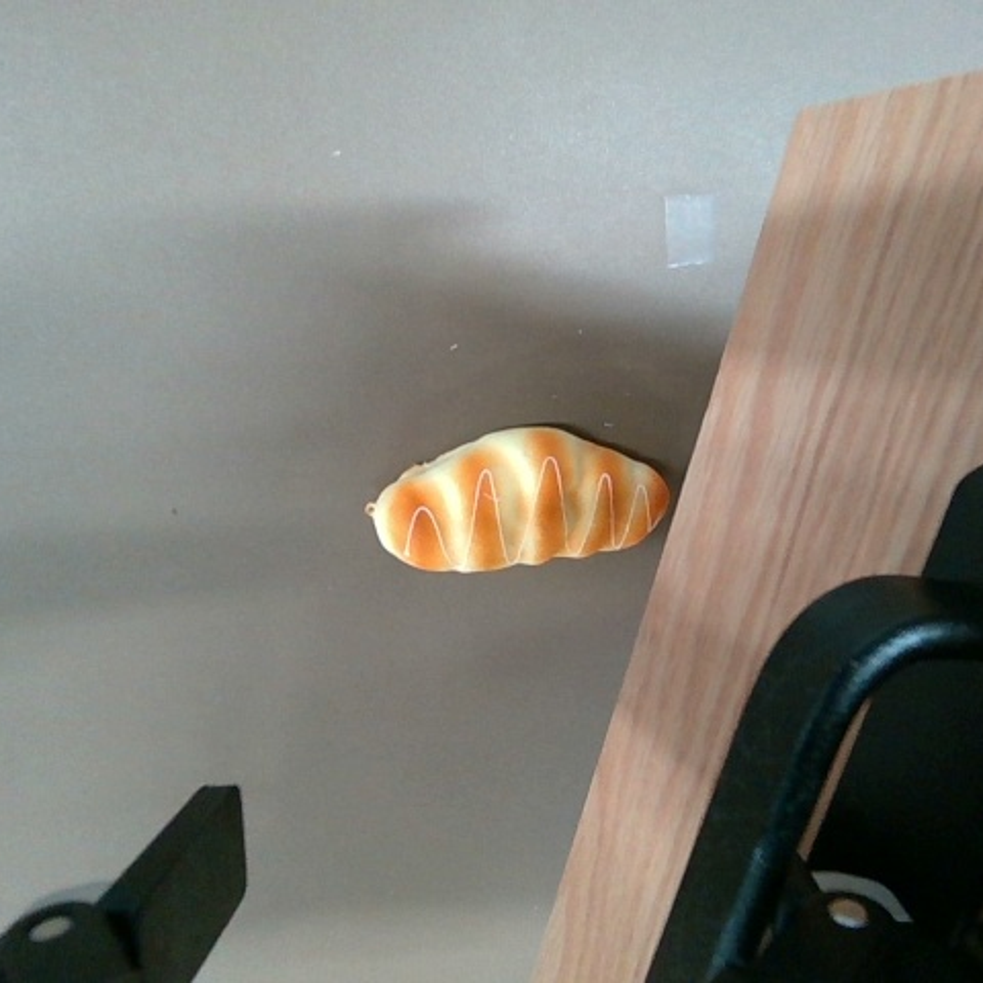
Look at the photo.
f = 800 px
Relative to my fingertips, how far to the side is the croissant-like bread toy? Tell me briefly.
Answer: Best guess: 0.9 centimeters right.
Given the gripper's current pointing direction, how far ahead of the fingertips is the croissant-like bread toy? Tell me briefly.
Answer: 17.8 centimeters along the approach axis.
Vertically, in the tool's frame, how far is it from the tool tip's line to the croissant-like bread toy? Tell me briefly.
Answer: Should be 2.4 centimeters up.
